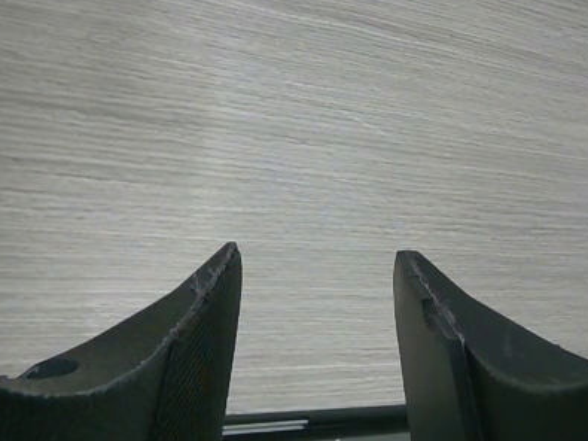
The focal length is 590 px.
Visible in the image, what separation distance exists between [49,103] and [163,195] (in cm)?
6.6

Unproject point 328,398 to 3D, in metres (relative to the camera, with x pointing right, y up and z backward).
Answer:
(0.021, -0.108, -0.363)

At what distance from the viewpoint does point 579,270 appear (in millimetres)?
405

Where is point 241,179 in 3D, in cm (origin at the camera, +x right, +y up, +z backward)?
(-2.6, 2.1, -30.2)

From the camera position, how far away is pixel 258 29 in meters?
0.282

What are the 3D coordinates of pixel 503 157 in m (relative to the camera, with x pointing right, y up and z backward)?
(0.131, 0.039, -0.354)

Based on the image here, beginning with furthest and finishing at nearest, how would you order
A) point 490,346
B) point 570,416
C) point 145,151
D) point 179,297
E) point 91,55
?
point 145,151 > point 91,55 > point 179,297 > point 490,346 > point 570,416

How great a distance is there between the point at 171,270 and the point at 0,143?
9.8 centimetres

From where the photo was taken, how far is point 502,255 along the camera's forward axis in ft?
1.236

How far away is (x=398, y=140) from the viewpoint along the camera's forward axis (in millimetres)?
326

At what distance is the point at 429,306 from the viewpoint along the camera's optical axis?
10.0 cm

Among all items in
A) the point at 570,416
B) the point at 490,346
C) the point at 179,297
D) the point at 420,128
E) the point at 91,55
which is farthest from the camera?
the point at 420,128

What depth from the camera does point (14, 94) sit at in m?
0.256

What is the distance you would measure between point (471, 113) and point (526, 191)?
71 mm

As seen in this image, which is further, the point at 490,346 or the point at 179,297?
the point at 179,297

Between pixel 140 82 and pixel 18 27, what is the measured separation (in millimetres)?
54

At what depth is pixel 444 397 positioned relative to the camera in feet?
0.278

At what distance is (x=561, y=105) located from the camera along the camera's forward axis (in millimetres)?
358

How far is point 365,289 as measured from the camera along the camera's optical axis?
348mm

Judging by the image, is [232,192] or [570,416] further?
[232,192]

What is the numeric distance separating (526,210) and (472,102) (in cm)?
8.8

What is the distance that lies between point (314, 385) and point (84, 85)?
212mm

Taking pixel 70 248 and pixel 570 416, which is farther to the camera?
pixel 70 248
